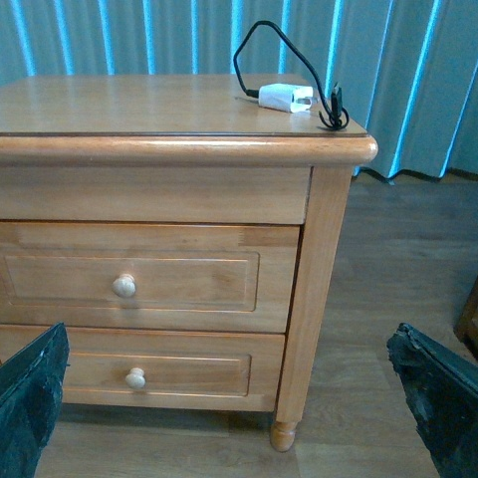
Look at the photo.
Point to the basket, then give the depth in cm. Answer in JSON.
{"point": null, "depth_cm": null}

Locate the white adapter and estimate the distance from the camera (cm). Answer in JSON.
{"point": [287, 97], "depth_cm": 40.8}

